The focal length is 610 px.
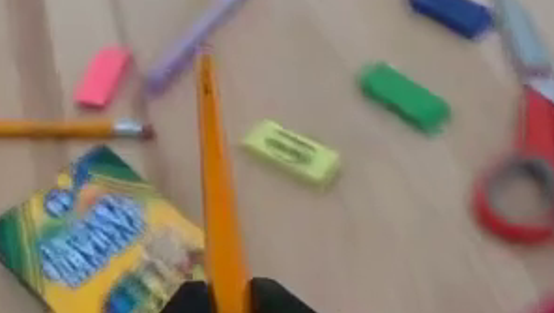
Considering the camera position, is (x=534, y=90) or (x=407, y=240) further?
(x=534, y=90)

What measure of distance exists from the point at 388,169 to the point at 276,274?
0.080 m

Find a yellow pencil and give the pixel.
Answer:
(214, 197)

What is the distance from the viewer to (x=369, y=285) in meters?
0.274

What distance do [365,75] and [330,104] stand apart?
0.025 metres

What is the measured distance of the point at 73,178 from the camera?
0.890 feet

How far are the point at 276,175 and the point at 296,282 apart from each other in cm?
5.9

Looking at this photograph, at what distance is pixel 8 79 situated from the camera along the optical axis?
345mm

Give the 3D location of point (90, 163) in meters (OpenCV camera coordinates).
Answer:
(-0.088, 0.003, 0.277)

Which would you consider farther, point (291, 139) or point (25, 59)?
point (25, 59)

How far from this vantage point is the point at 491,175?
0.306 metres

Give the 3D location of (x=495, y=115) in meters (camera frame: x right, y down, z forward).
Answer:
(0.108, -0.020, 0.335)

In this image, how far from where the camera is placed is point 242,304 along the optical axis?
0.329 feet

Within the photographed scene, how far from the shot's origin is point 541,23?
0.378m

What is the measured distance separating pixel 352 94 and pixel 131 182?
134 mm

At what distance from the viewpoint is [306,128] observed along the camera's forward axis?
12.88 inches

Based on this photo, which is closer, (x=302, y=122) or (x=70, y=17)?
(x=302, y=122)

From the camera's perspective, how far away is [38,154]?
312 millimetres
